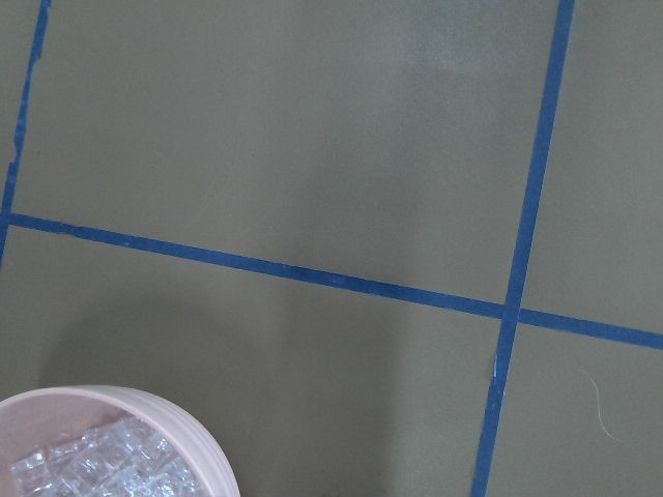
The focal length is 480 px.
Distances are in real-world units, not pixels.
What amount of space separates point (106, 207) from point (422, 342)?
0.27 m

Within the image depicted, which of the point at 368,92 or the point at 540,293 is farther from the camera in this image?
the point at 368,92

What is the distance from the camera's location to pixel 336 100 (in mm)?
354

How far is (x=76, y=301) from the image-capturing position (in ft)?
1.25

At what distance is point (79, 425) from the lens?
1.146ft

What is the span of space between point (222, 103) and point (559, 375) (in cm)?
31.3

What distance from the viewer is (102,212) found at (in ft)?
1.25

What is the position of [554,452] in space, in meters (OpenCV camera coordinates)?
(0.150, 0.139, 0.323)

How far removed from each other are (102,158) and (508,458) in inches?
14.81

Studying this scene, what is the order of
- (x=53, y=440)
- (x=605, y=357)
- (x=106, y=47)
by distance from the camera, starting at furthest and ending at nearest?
1. (x=106, y=47)
2. (x=53, y=440)
3. (x=605, y=357)

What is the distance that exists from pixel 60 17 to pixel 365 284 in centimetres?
33.2

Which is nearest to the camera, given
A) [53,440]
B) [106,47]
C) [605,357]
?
[605,357]

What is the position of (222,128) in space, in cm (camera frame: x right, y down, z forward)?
(-8.5, -9.0, 36.7)

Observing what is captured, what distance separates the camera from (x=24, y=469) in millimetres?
334

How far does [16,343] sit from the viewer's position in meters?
0.39

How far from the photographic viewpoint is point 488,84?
0.34 metres

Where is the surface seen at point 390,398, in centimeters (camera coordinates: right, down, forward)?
(4.1, 10.8, 34.1)

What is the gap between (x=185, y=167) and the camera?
37.1 cm

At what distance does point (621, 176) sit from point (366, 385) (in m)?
0.23

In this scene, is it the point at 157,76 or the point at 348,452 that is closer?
the point at 348,452

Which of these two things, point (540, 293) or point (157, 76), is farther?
point (157, 76)

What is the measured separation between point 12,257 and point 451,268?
0.35 meters

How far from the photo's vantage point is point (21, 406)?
0.948 ft
